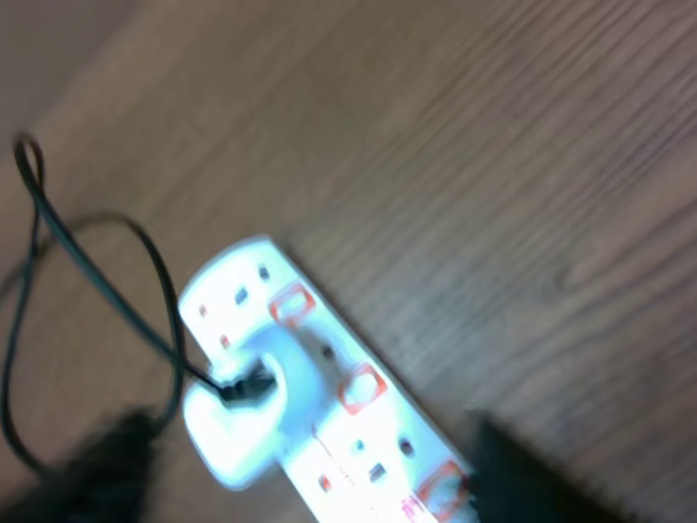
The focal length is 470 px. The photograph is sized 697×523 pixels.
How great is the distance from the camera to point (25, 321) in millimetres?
333

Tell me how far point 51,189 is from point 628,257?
0.390 metres

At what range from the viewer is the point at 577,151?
0.234 m

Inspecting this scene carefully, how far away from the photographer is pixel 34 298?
0.336m

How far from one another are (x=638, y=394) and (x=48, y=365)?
1.149 feet

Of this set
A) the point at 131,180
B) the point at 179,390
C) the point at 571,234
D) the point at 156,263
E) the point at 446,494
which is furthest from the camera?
the point at 131,180

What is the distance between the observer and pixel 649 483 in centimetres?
19.6

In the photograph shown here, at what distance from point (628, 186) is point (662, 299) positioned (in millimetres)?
53

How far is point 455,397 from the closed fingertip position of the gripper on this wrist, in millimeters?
146

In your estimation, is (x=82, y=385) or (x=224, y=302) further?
(x=82, y=385)

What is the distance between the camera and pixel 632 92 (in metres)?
0.231

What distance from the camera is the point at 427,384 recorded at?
0.231 m

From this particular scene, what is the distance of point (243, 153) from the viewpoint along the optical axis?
300 mm

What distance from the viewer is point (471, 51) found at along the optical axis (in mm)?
263

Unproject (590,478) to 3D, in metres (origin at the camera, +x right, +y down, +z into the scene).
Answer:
(0.101, 0.091, 0.202)

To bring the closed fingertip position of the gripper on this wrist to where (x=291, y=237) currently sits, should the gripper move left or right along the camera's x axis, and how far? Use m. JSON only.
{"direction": "left", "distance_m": 0.028}

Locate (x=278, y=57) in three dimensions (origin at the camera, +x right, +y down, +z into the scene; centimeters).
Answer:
(-4.7, -13.5, 30.8)

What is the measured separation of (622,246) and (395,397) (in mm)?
123

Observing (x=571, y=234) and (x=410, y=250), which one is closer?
(x=571, y=234)

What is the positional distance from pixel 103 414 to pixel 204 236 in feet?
0.430

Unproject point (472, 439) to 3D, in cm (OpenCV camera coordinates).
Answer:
(5.6, 8.1, 21.9)

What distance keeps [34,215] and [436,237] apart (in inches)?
12.43

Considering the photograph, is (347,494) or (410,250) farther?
(410,250)

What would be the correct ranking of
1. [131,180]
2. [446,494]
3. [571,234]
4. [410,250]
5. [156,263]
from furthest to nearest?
[131,180] > [156,263] > [410,250] > [571,234] > [446,494]

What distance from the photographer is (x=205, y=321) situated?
0.252 m

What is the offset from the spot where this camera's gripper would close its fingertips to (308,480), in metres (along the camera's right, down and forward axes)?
(-0.012, 0.066, 0.120)

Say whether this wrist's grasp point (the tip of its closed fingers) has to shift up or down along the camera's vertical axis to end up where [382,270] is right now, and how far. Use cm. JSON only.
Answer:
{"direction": "up", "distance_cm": 2.9}
